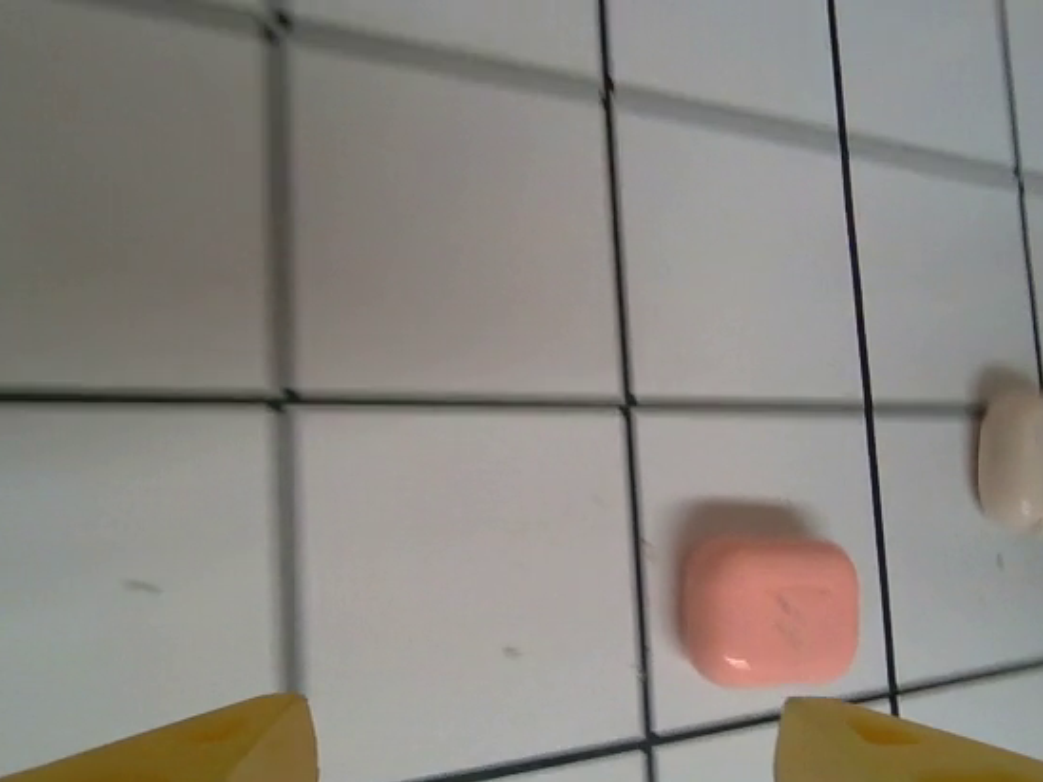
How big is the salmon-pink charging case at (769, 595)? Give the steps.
Real size ≈ 4.2 cm
Edges: (769, 541), (769, 686)
Size in the image = 686 − 541 = 145 px
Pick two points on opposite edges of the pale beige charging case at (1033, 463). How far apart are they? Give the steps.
Real size ≈ 5.1 cm
Edges: (1033, 393), (1033, 532)
Size in the image = 532 − 393 = 139 px
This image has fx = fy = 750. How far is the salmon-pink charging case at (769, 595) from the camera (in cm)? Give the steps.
Distance = focal length × real size / size in the image = 750 × 4.2 / 145 = 21.7 cm
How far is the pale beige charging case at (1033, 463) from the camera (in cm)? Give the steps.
Distance = focal length × real size / size in the image = 750 × 5.1 / 139 = 27.5 cm
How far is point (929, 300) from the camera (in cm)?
28.7
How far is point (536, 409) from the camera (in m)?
0.217
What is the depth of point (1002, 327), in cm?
30.3
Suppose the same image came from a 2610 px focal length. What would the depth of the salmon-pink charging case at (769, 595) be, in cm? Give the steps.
Distance = focal length × real size / size in the image = 2610 × 4.2 / 145 = 75.6 cm
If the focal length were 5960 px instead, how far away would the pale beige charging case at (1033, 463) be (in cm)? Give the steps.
Distance = focal length × real size / size in the image = 5960 × 5.1 / 139 = 218.7 cm
